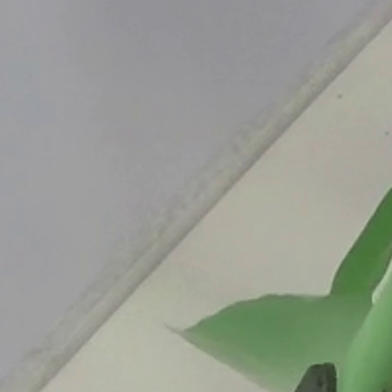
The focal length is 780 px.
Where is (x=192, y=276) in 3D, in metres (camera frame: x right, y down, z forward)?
(-0.001, 0.064, 0.624)

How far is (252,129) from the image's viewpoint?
0.67 metres

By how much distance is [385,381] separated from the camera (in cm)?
12.3

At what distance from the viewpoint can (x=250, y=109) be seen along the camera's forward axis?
0.67m

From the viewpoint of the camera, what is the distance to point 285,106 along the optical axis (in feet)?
2.23

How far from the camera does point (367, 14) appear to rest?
693mm

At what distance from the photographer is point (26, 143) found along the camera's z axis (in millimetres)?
586

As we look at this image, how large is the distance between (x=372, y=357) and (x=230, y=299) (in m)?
0.46

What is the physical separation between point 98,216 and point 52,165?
56 mm

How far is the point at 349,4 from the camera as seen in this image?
682 mm

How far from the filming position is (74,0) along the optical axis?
572mm

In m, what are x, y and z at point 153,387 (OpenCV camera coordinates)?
(-0.031, 0.139, 0.568)

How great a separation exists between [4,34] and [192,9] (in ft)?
0.46

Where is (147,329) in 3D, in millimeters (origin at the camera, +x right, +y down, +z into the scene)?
(-37, 105, 614)

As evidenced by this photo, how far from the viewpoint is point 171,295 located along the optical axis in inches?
24.49

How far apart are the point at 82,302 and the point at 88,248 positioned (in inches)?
1.78

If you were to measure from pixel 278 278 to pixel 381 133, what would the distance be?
5.68 inches
